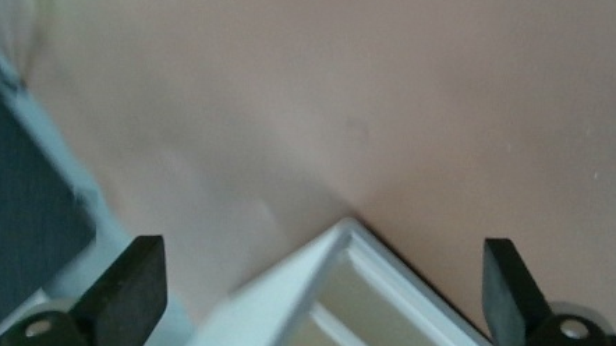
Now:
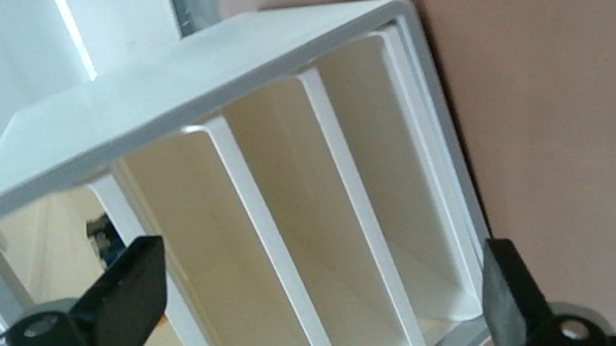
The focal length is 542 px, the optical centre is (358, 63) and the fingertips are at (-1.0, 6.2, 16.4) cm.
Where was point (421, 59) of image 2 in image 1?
[381, 253]
